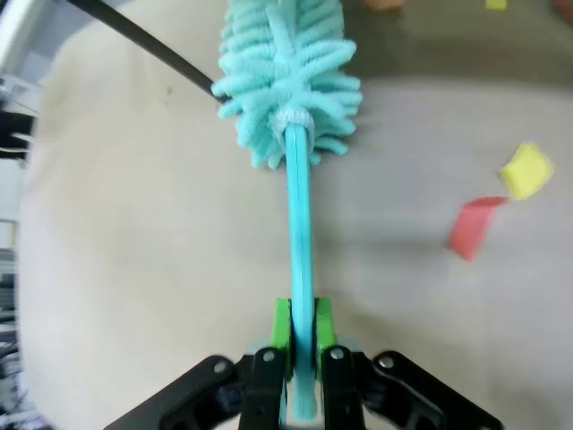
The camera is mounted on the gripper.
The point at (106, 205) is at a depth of 302 mm.
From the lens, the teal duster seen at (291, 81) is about 137 mm away.
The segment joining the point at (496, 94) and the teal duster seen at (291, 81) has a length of 124 mm.
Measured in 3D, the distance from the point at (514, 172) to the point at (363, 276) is 106 mm.
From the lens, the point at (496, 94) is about 151 mm away.
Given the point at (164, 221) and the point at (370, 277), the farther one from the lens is the point at (164, 221).
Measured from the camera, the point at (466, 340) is 150 mm away.
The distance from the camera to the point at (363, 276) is 182 mm.
